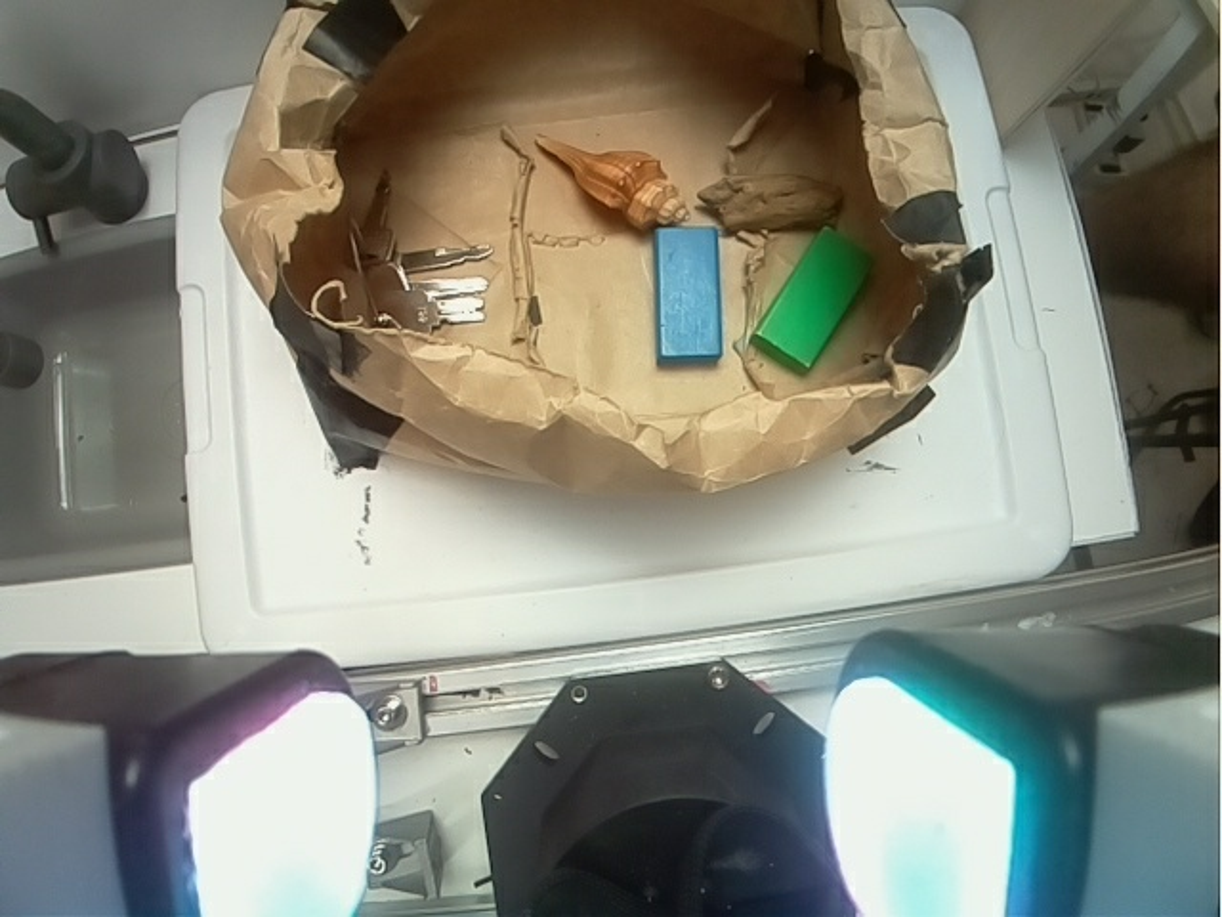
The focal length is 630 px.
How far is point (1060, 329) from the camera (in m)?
0.29
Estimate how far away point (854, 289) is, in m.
0.28
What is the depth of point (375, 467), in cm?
29.5
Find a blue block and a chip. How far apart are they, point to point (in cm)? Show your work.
Blue block: at (686, 293), depth ≈ 28.9 cm
Chip: at (772, 197), depth ≈ 29.1 cm
Offset across the image ≈ 6.2 cm
Depth offset = 29.1 − 28.9 = 0.2 cm
Straight-line distance = √(offset across the image² + depth offset²) = √(6.2² + 0.2²) = 6.2 cm
